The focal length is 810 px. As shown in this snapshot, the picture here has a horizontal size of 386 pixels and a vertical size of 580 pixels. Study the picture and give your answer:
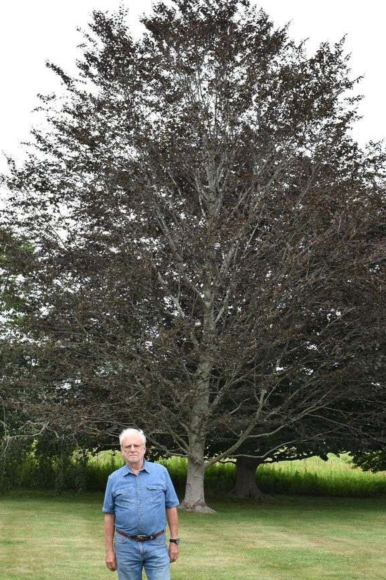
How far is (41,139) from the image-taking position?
70.3 ft

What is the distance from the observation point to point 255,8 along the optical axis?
2191cm

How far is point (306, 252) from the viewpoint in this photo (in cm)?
1717

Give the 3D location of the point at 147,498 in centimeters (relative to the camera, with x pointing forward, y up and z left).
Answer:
(593, -155, 34)

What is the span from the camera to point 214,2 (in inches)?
862

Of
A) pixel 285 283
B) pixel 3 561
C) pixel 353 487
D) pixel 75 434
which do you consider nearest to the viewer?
pixel 3 561

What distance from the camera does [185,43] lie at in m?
21.0

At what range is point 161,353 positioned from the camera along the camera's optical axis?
17694mm

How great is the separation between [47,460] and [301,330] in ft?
26.6

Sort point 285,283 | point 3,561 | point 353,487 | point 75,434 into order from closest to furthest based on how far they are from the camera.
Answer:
point 3,561, point 285,283, point 75,434, point 353,487

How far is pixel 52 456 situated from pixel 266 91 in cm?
1121

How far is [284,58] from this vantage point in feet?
70.9

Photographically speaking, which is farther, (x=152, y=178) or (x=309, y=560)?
(x=152, y=178)

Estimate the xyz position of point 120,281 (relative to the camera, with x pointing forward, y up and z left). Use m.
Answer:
(18.23, 0.19, 1.63)

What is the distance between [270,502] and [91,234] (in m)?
10.1

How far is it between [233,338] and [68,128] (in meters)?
7.49

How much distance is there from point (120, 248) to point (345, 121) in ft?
21.9

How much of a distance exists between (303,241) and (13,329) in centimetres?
844

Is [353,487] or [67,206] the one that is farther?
[353,487]

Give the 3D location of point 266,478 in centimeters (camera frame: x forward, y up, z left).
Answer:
(2972, -703, -274)

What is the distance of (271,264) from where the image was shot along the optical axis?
18.6 meters

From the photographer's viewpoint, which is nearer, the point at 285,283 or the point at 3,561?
the point at 3,561

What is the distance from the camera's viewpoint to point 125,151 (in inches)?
808
